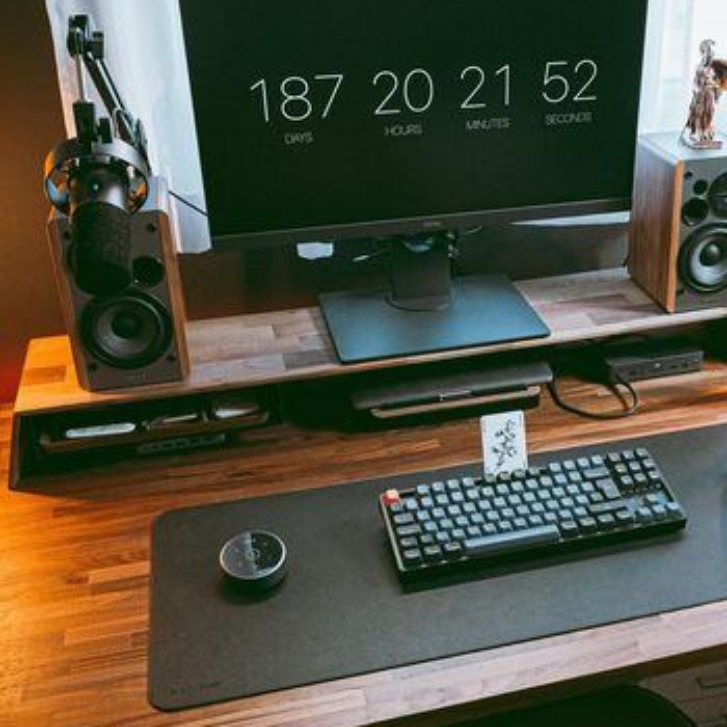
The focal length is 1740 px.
Question: What's the z-distance of the small figurine at pixel <707, 98> from the camera? In m, please.
Answer: about 2.36 metres

Question: Work out which of the black desk mat at pixel <497, 605> and the point at <397, 410> is closer to the camera.
Answer: the black desk mat at pixel <497, 605>

Question: How far is the computer monitor at pixel <414, 111> from where the picture was taken? In m, please.
Answer: about 2.25 metres

Question: Check whether the distance from the camera to the mechanical keyboard at pixel <528, 512> is below 5 metres. True or false?
Answer: true

Question: Distance from camera to the monitor stand at pixel <426, 308>: does it exceed 1 metre? True or false?
Answer: true

Question: does the point at <514, 395> exceed 1.4 metres in distance from the camera
True or false?
Answer: true

Question: Please estimate how far the mechanical keyboard at pixel <528, 512> lies from the small figurine at pixel <707, 98>. In m, please.
Answer: about 0.66 metres

Question: depth from camera for the point at <443, 104>
In m, please.
Answer: about 2.25 metres

